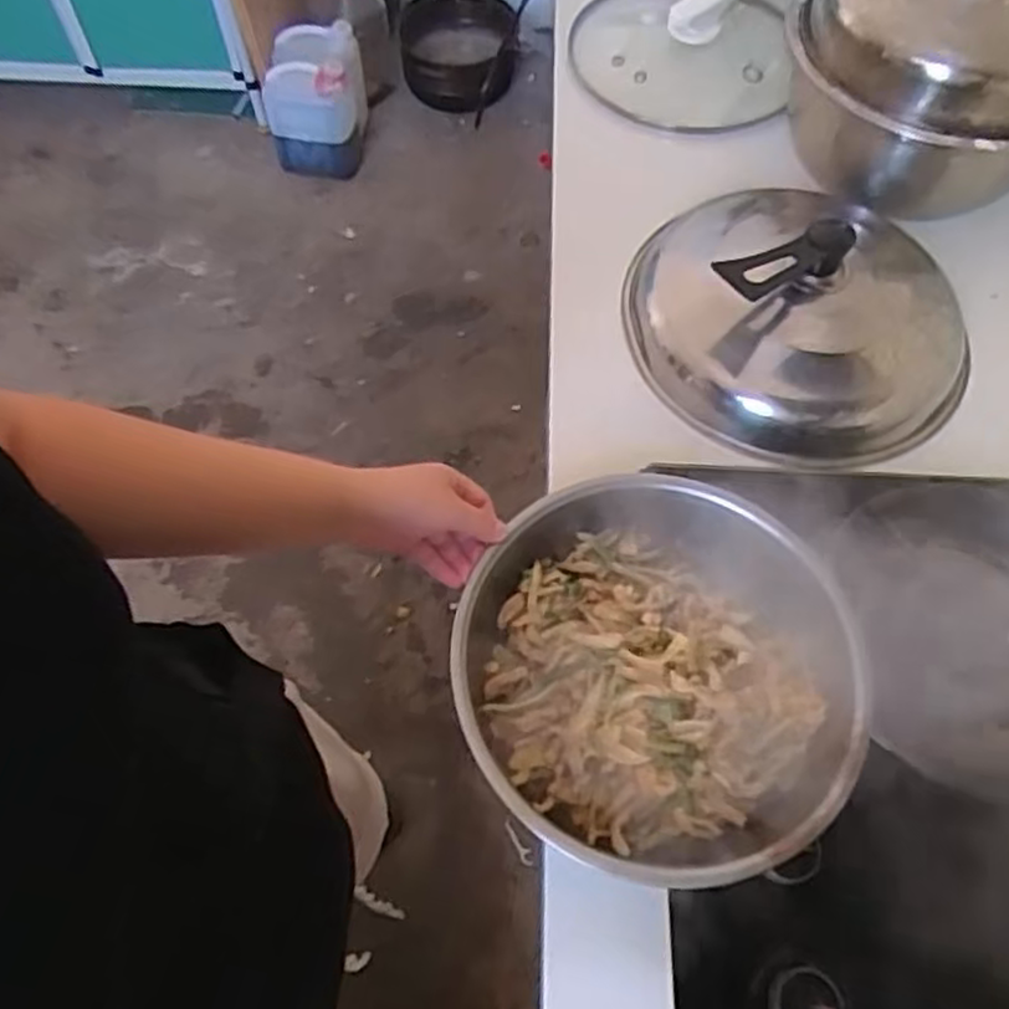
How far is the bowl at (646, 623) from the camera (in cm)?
60.0
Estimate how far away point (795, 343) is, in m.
0.717
